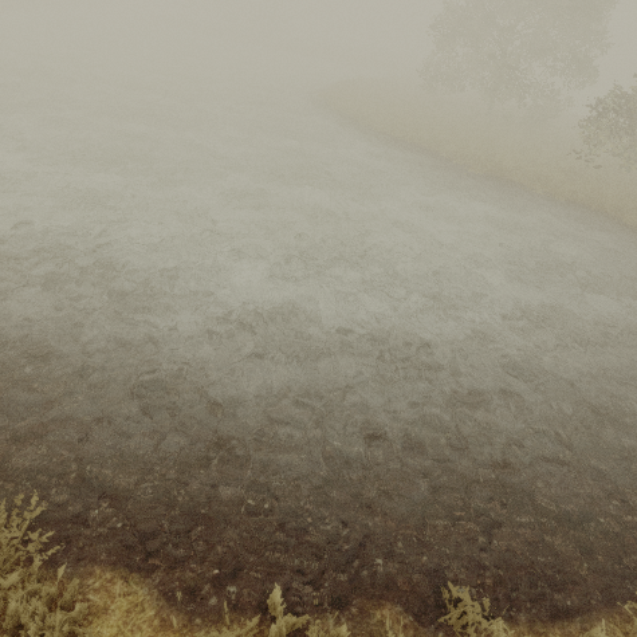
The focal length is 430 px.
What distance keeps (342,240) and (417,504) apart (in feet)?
20.0

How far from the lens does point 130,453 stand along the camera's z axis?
4.49m

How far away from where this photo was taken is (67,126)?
13024 mm

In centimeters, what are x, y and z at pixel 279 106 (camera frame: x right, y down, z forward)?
(-186, -1038, 2034)

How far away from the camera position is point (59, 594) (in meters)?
3.46

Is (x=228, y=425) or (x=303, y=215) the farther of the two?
(x=303, y=215)

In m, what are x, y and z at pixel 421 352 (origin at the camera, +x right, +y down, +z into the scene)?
(1.58, 0.49, 6.47)

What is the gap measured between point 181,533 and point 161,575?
350 millimetres

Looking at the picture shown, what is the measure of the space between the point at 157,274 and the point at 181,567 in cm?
475

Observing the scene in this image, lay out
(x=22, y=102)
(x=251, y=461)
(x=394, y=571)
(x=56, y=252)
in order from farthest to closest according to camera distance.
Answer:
(x=22, y=102) > (x=56, y=252) > (x=251, y=461) > (x=394, y=571)

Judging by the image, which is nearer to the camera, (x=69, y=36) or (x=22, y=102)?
(x=22, y=102)

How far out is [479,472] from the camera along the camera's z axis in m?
4.82

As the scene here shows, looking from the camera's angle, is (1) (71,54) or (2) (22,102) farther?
(1) (71,54)

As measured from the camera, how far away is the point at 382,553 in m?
3.99

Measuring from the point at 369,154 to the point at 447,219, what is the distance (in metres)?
5.61

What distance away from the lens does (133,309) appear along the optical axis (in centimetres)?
640

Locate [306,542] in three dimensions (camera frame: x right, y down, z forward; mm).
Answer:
(-94, 1975, 3987)

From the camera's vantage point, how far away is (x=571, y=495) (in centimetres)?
472

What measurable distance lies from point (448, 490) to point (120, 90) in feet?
66.9

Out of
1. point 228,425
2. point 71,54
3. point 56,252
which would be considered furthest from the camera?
point 71,54

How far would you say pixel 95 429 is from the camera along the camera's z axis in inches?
184

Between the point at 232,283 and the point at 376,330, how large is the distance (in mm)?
2549

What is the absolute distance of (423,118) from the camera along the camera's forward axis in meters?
21.5
